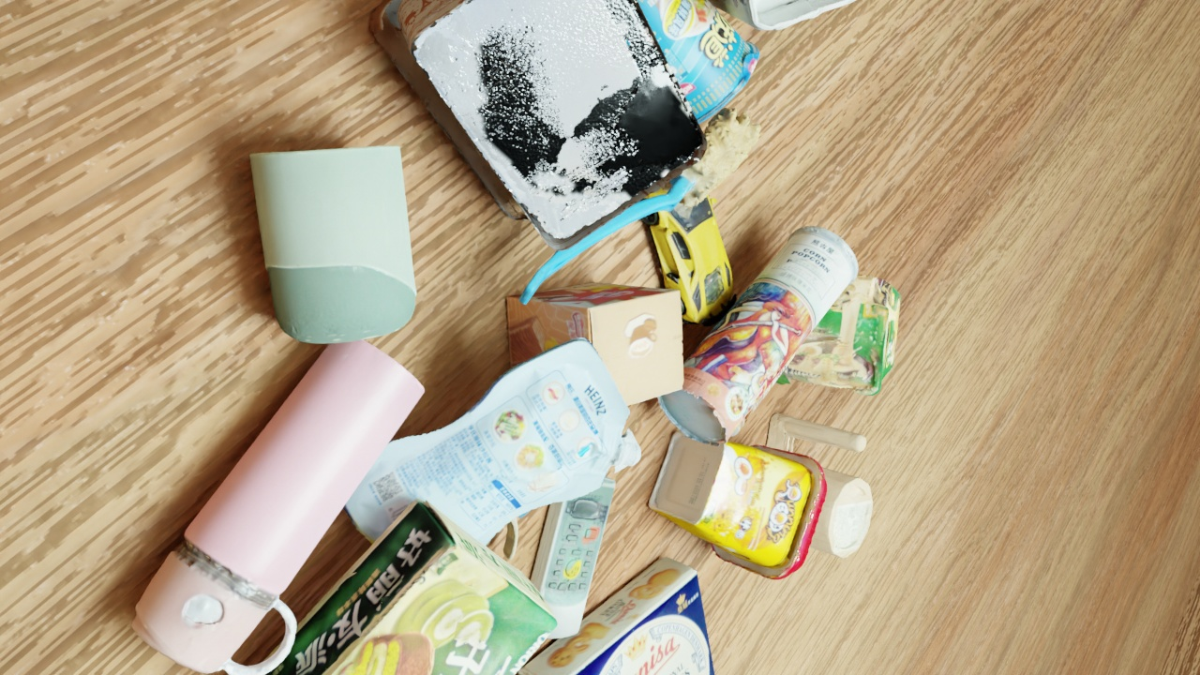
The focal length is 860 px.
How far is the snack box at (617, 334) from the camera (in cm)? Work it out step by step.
Opposite edges: (509, 344), (683, 344)
True size across the view ≈ 12.9 cm
Apparent size = 683 - 509 = 174 px
Distance from the camera = focal length × true size / apparent size = 860 × 12.9 / 174 = 63.8 cm
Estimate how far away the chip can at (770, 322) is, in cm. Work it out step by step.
Opposite edges: (838, 235), (684, 434)
True size across the view ≈ 21.7 cm
Apparent size = √((838 - 684)² + (434 - 235)²) = 252 px
Distance from the camera = focal length × true size / apparent size = 860 × 21.7 / 252 = 74.1 cm
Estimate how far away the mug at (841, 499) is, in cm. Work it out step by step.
Opposite edges: (776, 413), (842, 558)
True size across the view ≈ 15.9 cm
Apparent size = √((842 - 776)² + (558 - 413)²) = 159 px
Distance from the camera = focal length × true size / apparent size = 860 × 15.9 / 159 = 86.0 cm
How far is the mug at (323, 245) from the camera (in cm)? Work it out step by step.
Opposite edges: (333, 148), (333, 344)
True size across the view ≈ 11.6 cm
Apparent size = 344 - 148 = 196 px
Distance from the camera = focal length × true size / apparent size = 860 × 11.6 / 196 = 50.9 cm
